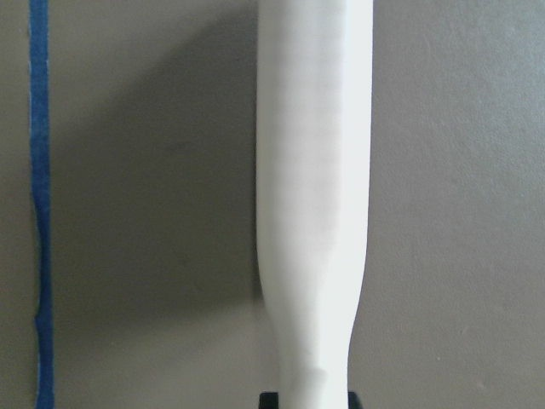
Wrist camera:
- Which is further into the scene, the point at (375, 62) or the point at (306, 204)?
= point at (375, 62)
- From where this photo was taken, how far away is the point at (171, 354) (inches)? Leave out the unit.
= 8.1
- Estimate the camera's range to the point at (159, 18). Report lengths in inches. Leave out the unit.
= 7.8
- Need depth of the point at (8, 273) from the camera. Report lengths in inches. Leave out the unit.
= 8.1
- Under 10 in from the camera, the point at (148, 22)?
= Yes
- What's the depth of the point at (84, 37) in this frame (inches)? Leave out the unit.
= 7.9
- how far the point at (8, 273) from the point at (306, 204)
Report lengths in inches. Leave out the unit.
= 7.0
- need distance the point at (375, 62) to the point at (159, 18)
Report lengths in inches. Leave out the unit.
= 4.4
